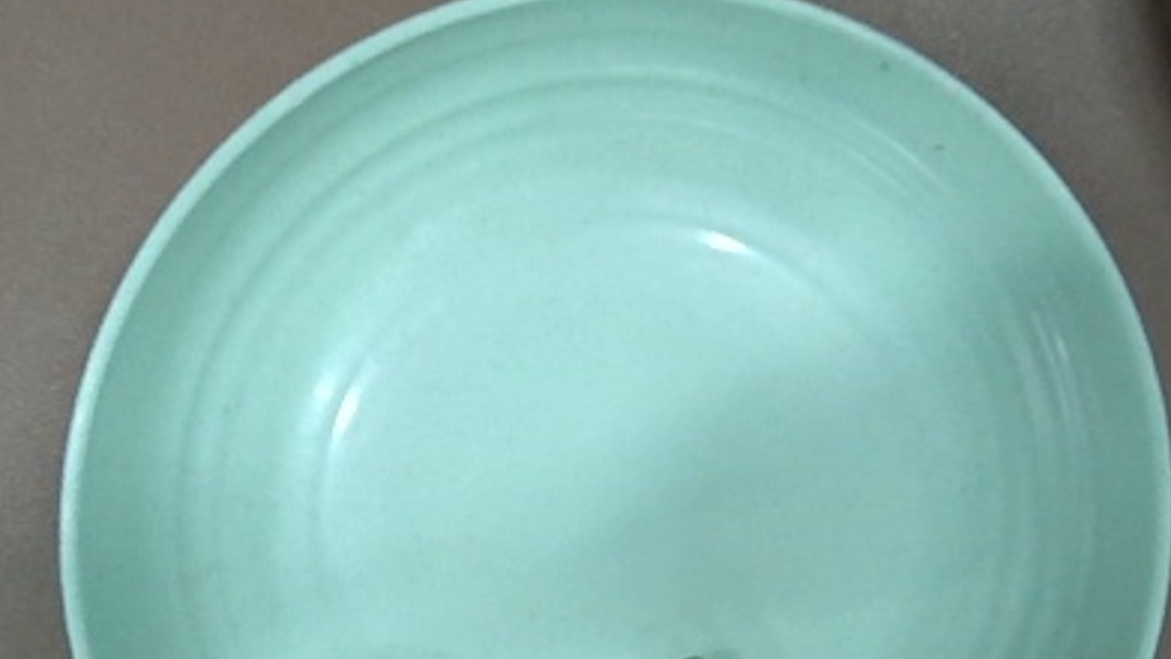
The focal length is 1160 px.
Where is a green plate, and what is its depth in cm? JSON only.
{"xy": [624, 328], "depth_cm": 22.2}
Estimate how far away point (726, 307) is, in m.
0.223
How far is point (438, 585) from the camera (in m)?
0.225
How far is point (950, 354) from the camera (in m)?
0.224
